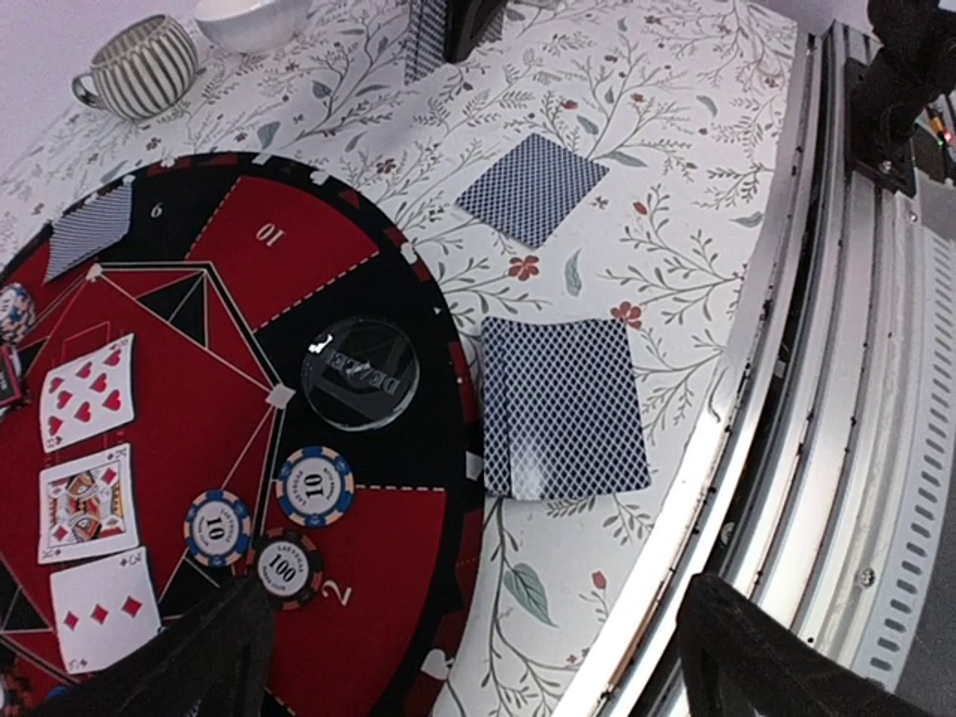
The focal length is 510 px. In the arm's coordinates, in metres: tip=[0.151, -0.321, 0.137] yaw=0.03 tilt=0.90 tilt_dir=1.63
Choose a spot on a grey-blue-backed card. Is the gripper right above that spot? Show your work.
Grey-blue-backed card: pixel (532, 187)
Spot straight below the gripper: (486, 594)
Gap right in the image ≈ 0.032 m
Gap up in the image ≈ 0.232 m
Image right, in the arm's axes = (cos(yaw), sin(yaw)) = (cos(0.03), sin(0.03)) = (1.000, 0.030)
Image up, in the arm's axes = (-sin(yaw), cos(yaw)) = (-0.030, 1.000)
Move = gap right * image right + gap up * image up = 0.032 * (1.000, 0.030) + 0.232 * (-0.030, 1.000) = (0.025, 0.233) m
Goal = tip + move = (0.151, -0.321) + (0.025, 0.233) = (0.176, -0.088) m
Length of the move = sqrt(0.025^2 + 0.233^2) = 0.234 m
Lined up (within 0.02 m)? 0.234 >= 0.02, so no
